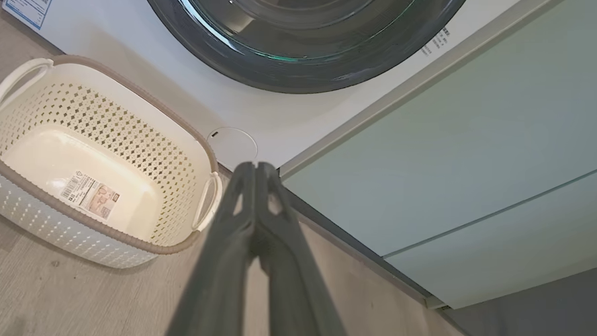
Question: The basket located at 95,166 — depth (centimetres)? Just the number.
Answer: 53.3

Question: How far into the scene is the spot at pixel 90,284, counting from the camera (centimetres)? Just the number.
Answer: 45.6

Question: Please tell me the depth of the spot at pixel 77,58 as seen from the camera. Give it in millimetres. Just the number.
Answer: 435

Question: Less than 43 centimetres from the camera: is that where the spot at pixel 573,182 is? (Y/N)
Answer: N

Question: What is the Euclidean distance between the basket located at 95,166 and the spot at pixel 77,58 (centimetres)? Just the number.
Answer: 18.7

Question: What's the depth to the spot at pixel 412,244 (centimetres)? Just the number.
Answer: 94.1

